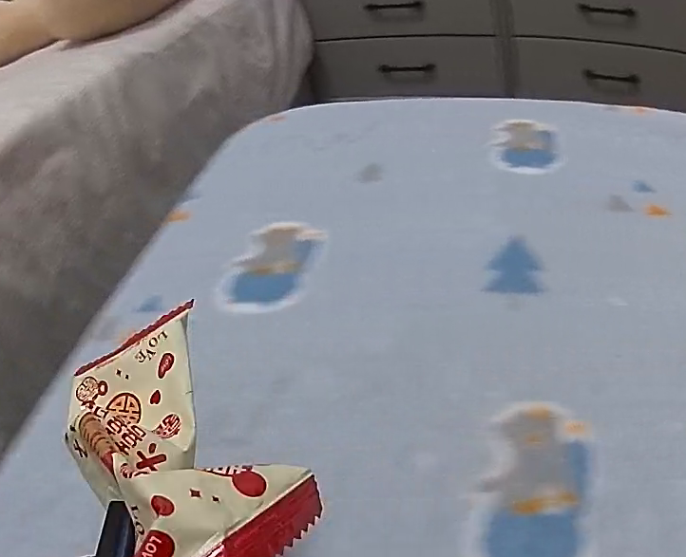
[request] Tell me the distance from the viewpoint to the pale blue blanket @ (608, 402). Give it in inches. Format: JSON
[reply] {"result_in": 9.7}
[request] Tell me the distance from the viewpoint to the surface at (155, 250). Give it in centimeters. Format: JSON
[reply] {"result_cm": 39.6}
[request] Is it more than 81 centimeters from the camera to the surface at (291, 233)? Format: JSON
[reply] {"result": false}
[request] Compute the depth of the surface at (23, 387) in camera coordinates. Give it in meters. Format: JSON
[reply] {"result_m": 0.578}
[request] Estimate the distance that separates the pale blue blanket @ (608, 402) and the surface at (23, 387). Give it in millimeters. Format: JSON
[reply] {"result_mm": 589}
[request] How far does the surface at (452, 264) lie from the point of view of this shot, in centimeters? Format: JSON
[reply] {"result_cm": 33.7}
